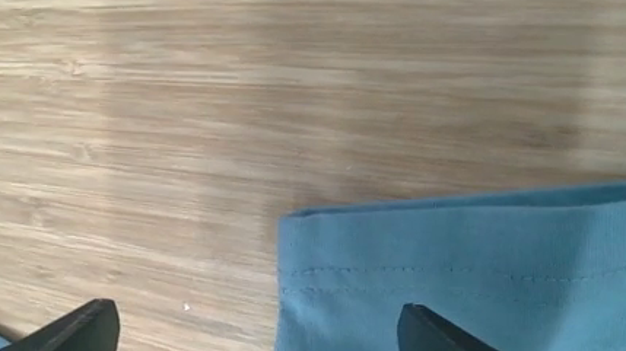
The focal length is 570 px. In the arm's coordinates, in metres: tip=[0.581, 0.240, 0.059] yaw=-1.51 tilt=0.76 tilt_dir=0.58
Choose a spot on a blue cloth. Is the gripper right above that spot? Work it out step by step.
Blue cloth: pixel (599, 283)
Where the gripper would land: (299, 280)
Gap right in the image ~ 0.081 m
Gap up in the image ~ 0.010 m
Image right, in the arm's axes = (cos(yaw), sin(yaw)) = (cos(-1.51), sin(-1.51)) = (0.061, -0.998)
Image up, in the arm's axes = (-sin(yaw), cos(yaw)) = (0.998, 0.061)
Move = gap right * image right + gap up * image up = 0.081 * (0.061, -0.998) + 0.010 * (0.998, 0.061) = (0.015, -0.080) m
Target = tip + move = (0.581, 0.240) + (0.015, -0.080) = (0.596, 0.160) m
Length of the move = sqrt(0.015**2 + (-0.080)**2) = 0.081 m
Lined up (within 0.02 m)? 0.081 >= 0.02, so no
